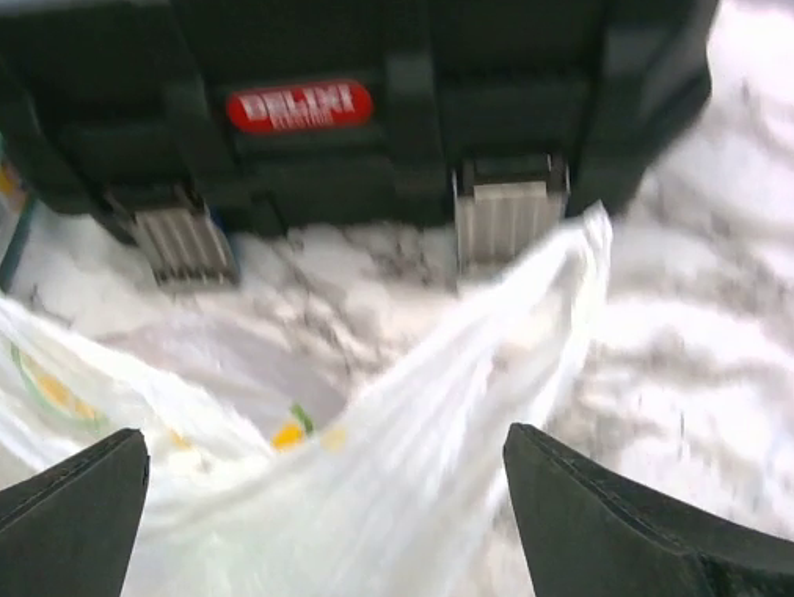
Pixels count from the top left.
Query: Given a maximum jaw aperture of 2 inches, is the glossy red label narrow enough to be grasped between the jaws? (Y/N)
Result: Y.
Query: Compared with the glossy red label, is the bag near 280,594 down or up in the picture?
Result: Down.
